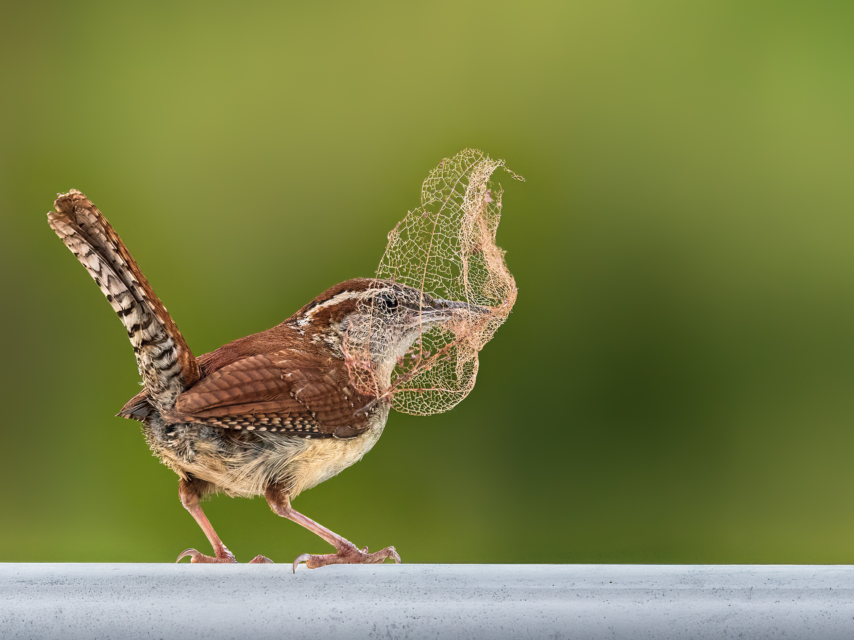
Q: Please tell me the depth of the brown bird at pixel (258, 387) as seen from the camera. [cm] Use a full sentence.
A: In this image, the depth of the brown bird at pixel (258, 387) is roughly 26.8 centimetres.
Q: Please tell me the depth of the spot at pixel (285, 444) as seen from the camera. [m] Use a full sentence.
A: The spot at pixel (285, 444) lies at roughly 0.273 metres from the camera.
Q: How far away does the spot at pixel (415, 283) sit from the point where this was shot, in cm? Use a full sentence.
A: From the lens, the spot at pixel (415, 283) is about 27.9 centimetres away.
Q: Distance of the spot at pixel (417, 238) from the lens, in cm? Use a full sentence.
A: The range from the camera to the spot at pixel (417, 238) is 27.6 centimetres.
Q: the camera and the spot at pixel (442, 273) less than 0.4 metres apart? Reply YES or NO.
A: YES
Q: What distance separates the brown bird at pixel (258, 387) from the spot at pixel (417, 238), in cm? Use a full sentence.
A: Measured point to point, the brown bird at pixel (258, 387) and the spot at pixel (417, 238) are 4.7 centimetres apart.
